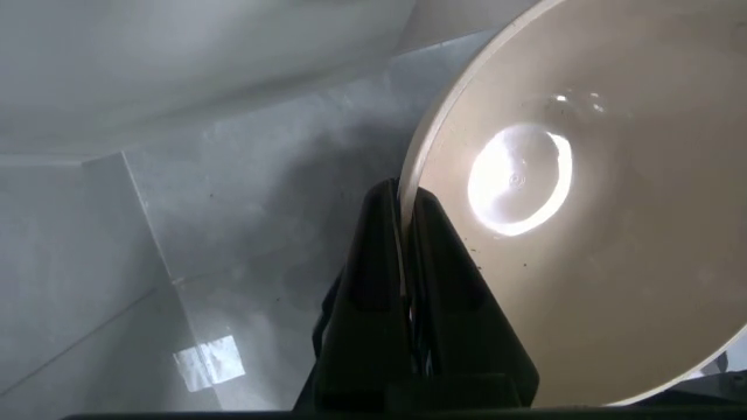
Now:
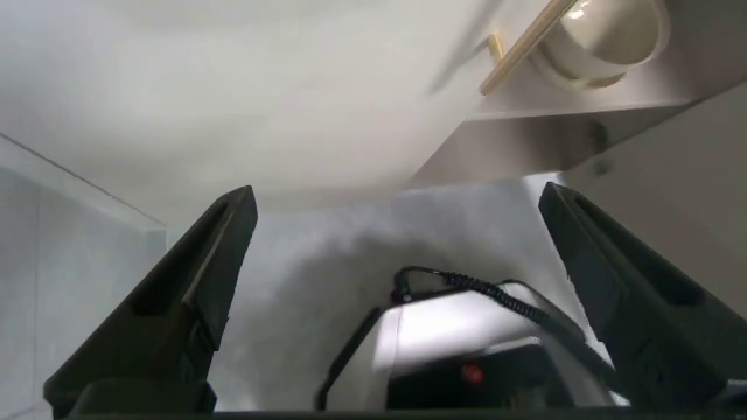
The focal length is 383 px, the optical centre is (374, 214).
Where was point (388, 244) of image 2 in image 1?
[392, 127]
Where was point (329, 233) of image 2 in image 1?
[316, 124]
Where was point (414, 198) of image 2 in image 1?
[423, 60]
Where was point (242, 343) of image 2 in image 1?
[240, 263]
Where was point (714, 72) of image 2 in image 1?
out of view
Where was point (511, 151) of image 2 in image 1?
out of view
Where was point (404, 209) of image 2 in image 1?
[409, 77]
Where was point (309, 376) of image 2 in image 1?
[320, 287]
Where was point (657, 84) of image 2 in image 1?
out of view
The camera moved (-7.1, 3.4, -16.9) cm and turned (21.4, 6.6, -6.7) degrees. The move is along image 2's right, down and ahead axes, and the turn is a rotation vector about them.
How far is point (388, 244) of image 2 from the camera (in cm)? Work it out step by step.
In image 1: (392, 127)
Lens distortion: small
Corrected for the turn = (392, 127) rotated by (-21.4, -6.6, 6.7) degrees = (349, 272)
Shift in x = 349 - 388 = -39 px
Pixels from centre = 349 - 374 = -25 px
Depth = (focal length * move right - pixels from centre * move ahead) / shift = (383 * (-7.1) - (-25) * (-16.9)) / (-39) = (-2719.3 - 422.5) / (-39) = -3141.8 / (-39) = 80.6 cm
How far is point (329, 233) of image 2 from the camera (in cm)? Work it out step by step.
In image 1: (316, 124)
Lens distortion: small
Corrected for the turn = (316, 124) rotated by (-21.4, -6.6, 6.7) degrees = (274, 260)
Shift in x = 274 - 329 = -55 px
Pixels from centre = 274 - 374 = -100 px
Depth = (focal length * move right - pixels from centre * move ahead) / shift = (383 * (-7.1) - (-100) * (-16.9)) / (-55) = (-2719.3 - 1690) / (-55) = -4409.3 / (-55) = 80.2 cm
